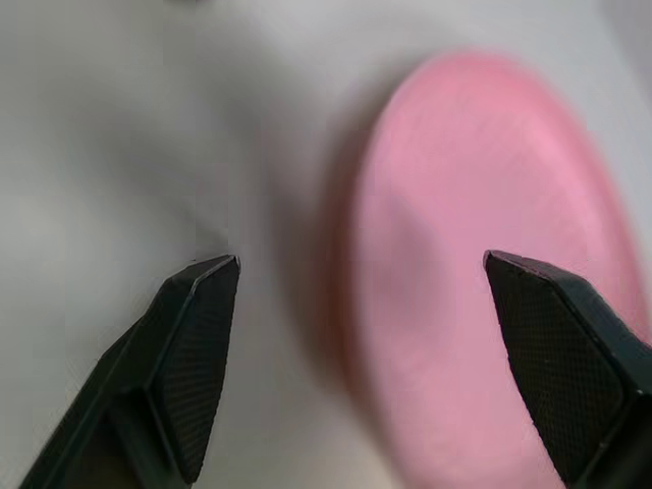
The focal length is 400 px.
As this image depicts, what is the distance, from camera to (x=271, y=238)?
0.369 ft

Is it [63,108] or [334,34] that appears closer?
[63,108]

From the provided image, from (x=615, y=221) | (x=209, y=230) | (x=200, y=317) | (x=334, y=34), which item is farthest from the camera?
(x=615, y=221)

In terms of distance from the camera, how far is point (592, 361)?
63 mm

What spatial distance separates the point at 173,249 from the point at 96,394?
4.6cm

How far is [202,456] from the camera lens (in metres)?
0.072

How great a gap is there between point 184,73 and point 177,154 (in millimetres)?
25

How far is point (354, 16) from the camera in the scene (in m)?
0.152

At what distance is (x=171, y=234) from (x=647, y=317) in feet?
0.867

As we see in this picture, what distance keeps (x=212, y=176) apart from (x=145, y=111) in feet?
0.075

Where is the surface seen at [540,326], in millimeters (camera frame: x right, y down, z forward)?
(42, 16, 77)

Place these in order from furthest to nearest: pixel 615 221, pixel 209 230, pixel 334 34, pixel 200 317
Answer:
1. pixel 615 221
2. pixel 334 34
3. pixel 209 230
4. pixel 200 317

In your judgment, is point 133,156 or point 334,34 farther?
point 334,34

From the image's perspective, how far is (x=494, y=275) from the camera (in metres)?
0.098

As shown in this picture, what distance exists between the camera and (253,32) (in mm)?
126

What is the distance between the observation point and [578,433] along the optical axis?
6.7 cm

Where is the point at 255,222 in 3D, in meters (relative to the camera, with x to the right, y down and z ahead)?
(-0.018, -0.006, 0.111)

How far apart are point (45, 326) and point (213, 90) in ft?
0.240

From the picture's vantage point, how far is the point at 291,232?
0.381 feet

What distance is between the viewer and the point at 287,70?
0.130 m

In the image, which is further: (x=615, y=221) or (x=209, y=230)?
(x=615, y=221)

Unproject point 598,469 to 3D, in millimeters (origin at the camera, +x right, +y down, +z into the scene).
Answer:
(44, 36, 63)
